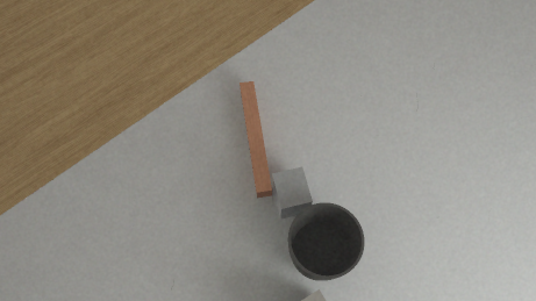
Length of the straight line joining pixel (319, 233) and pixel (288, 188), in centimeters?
5.0

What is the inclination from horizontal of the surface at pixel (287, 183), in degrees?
0

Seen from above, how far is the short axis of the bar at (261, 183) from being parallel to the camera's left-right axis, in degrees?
8

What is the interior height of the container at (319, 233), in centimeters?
4.0

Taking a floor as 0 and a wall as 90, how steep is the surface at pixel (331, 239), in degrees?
0

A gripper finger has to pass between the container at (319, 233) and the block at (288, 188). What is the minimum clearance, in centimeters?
0.6

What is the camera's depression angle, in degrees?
66

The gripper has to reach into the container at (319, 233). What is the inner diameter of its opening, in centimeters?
5.5

